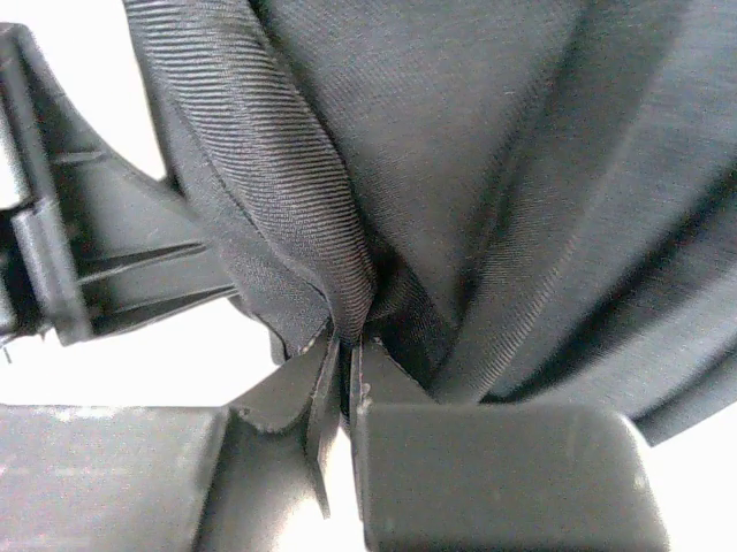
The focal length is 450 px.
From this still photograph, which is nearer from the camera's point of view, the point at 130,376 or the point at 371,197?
the point at 371,197

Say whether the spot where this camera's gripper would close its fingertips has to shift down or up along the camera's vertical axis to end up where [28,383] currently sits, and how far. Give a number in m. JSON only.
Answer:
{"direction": "down", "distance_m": 0.058}

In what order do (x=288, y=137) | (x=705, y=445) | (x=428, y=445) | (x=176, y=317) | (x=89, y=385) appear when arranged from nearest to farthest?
(x=428, y=445), (x=288, y=137), (x=705, y=445), (x=176, y=317), (x=89, y=385)

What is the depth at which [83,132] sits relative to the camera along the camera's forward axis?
16.4cm

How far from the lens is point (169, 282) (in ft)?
0.627

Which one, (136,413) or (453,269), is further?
(453,269)

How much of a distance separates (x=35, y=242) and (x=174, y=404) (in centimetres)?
17.4

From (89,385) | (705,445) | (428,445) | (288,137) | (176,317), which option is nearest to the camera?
(428,445)

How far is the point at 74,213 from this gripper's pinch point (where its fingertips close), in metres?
0.110

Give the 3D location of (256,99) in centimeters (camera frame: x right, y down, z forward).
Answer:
(-2.6, -4.2, 10.3)

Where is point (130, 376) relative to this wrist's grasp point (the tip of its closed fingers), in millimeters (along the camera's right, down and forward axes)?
(-154, 46, 151)

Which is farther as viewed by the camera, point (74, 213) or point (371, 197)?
point (74, 213)

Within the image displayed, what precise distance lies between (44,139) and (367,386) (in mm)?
142

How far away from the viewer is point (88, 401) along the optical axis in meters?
0.326

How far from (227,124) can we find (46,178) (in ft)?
0.293

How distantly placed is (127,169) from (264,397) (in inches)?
5.19

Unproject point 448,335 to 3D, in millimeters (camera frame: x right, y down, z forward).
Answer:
(25, 17, 144)

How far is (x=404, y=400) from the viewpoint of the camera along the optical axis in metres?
0.082

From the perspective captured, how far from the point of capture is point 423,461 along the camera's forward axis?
3.3 cm

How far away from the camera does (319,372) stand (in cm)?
9.9

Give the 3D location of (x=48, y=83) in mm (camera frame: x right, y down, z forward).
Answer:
(-109, -68, 152)

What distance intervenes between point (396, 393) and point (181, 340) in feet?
0.706

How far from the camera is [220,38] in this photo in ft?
0.322

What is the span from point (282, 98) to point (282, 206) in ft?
0.084

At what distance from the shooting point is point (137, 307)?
189mm

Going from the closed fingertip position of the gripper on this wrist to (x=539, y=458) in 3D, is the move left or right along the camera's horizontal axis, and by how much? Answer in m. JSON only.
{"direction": "right", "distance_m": 0.019}

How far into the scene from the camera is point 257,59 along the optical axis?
102mm
